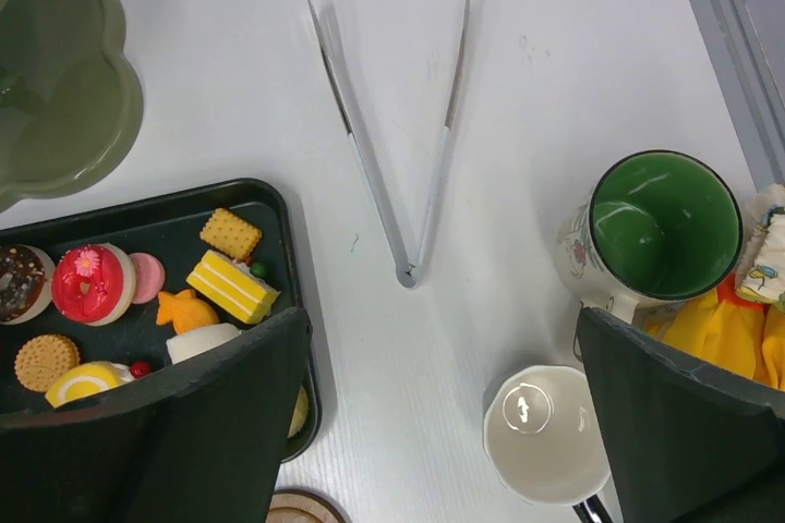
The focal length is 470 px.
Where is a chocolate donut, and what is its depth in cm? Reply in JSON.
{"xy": [20, 266], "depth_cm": 38.9}
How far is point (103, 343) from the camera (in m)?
0.408
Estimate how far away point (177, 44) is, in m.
0.457
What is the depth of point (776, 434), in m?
0.061
